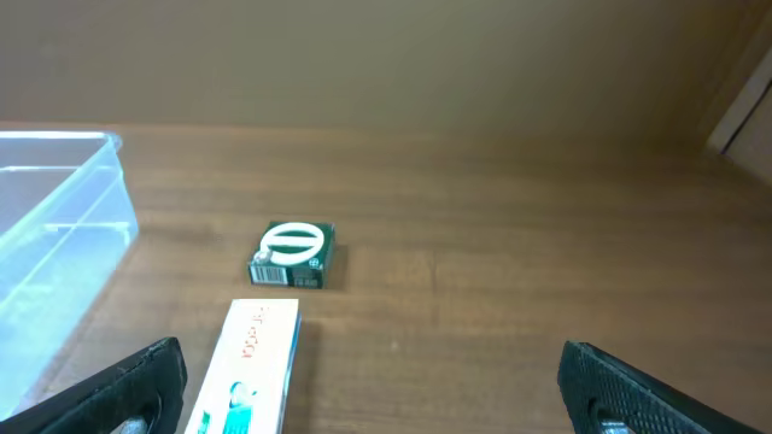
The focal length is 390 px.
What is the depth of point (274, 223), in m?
0.371
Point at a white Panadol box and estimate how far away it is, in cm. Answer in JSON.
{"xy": [243, 396], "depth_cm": 23.0}
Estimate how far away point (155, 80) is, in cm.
57.7
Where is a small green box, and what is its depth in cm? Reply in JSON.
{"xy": [291, 263], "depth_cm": 32.7}
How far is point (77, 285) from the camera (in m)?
0.298
